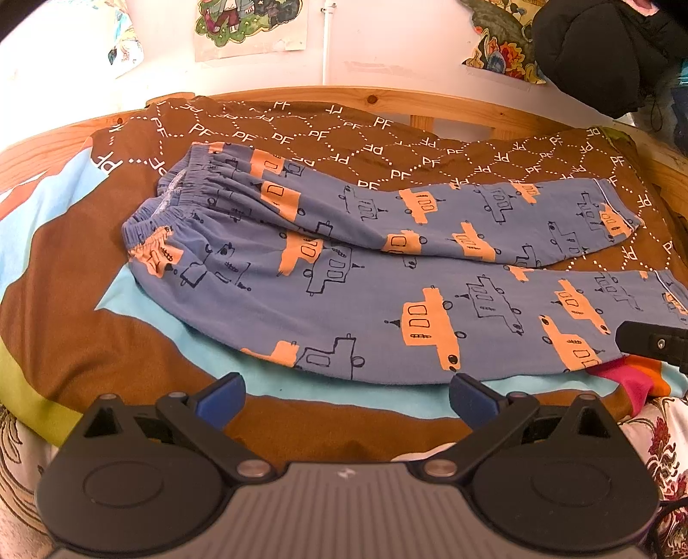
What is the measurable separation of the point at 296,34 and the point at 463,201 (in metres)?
0.514

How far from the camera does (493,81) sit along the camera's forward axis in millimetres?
558

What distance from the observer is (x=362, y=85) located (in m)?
0.577

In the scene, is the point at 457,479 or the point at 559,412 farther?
the point at 559,412

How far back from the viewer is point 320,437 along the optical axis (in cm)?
15.2

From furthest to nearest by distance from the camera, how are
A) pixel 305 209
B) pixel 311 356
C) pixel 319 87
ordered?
pixel 319 87 > pixel 305 209 > pixel 311 356

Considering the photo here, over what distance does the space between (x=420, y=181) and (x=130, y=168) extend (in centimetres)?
40.8

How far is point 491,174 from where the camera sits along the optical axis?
0.480m

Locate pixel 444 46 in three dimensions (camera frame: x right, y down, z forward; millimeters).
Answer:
(214, -557, 520)

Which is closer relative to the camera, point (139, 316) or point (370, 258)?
point (139, 316)

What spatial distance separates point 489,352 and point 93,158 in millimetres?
398

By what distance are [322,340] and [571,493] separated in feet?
0.653

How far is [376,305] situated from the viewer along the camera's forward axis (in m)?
0.274

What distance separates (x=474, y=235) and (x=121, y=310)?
0.376 metres

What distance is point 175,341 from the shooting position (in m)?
0.175

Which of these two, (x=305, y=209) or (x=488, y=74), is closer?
(x=305, y=209)

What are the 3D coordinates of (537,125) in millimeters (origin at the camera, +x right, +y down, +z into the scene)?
(429, -393, 553)

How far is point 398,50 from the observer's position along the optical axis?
0.530 metres

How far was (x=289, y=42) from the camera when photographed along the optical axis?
0.510 metres

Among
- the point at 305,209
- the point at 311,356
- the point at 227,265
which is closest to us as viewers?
the point at 311,356

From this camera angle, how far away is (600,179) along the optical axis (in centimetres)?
39.9

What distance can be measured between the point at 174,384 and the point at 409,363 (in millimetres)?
153

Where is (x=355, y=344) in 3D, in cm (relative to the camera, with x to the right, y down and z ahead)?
(0.5, 3.4, 23.2)
